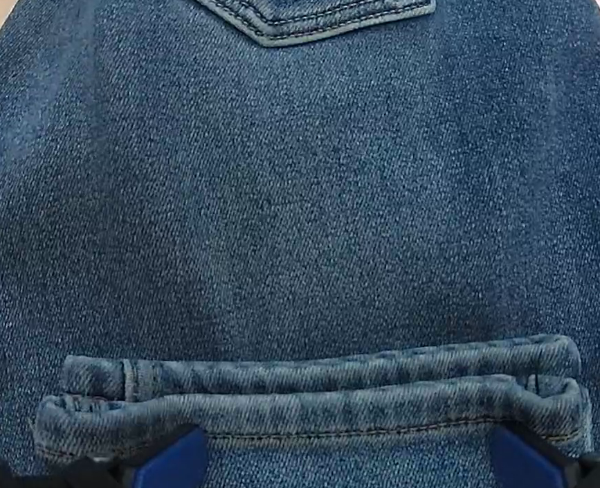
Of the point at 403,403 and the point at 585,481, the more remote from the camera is the point at 403,403.
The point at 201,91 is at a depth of 0.147 m.
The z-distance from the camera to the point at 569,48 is 0.155 m.
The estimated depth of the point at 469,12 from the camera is 0.159 m.
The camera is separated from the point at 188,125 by 0.143 m.
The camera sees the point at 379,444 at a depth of 0.113 m.
